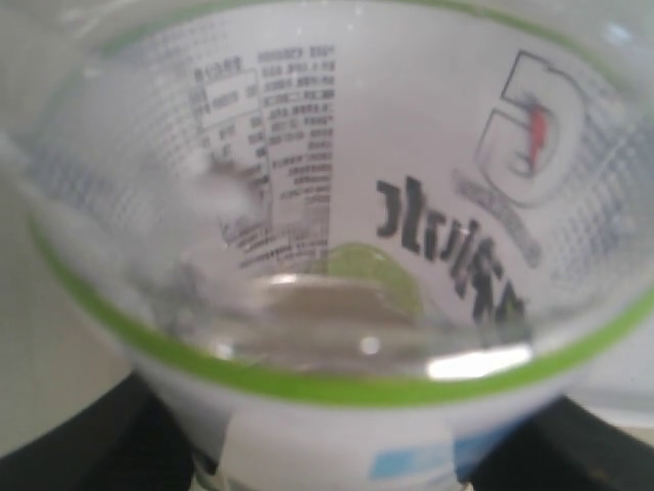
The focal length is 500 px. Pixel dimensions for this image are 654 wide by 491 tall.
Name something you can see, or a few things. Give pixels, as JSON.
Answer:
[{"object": "bottle", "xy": [337, 205]}]

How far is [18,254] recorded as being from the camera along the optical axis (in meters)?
0.195

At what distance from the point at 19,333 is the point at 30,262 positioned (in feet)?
0.100

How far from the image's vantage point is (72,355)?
176 mm

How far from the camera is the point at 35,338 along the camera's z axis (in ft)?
0.580

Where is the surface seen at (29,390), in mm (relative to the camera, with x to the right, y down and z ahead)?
(-97, 55, 167)

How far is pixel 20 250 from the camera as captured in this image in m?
0.197

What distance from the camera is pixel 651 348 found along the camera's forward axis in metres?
0.240

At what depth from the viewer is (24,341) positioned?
0.175 meters

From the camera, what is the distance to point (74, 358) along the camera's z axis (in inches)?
6.92

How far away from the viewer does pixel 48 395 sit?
0.547ft

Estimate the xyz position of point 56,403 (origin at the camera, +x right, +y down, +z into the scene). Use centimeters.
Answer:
(-8.8, 5.9, 16.6)
